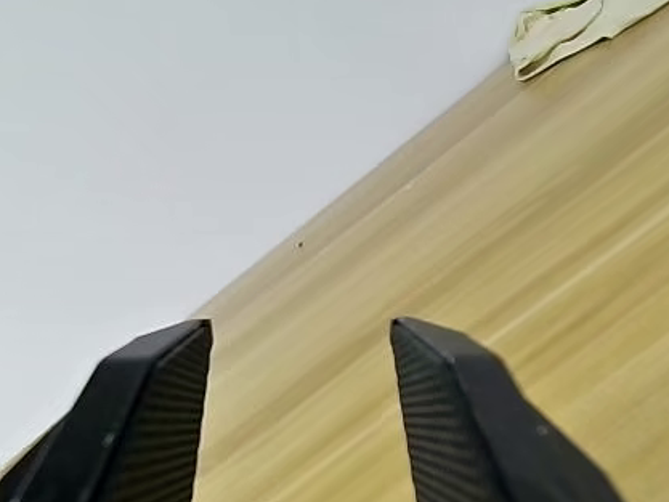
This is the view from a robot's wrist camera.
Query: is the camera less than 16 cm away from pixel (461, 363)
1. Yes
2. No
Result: 1.
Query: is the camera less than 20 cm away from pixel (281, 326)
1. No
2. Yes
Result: 1.
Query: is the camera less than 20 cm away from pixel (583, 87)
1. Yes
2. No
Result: 2.
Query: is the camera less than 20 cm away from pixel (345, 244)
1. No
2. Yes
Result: 1.
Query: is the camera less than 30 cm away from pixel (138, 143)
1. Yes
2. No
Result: 2.
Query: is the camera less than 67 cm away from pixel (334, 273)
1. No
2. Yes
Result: 2.
